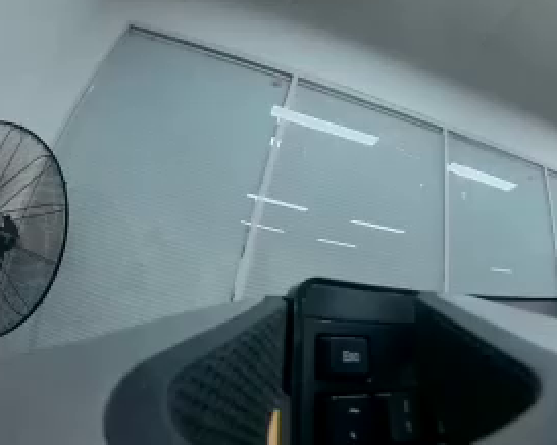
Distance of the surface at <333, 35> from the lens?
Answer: around 1.55 m
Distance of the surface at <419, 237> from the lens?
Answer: around 1.34 m
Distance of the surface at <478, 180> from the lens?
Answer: around 1.46 m
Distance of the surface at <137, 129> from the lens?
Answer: around 1.28 m
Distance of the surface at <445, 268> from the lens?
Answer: around 1.32 m
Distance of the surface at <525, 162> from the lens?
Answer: around 1.55 m
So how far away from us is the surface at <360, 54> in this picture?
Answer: around 1.55 m
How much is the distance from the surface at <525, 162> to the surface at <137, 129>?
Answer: around 2.21 m
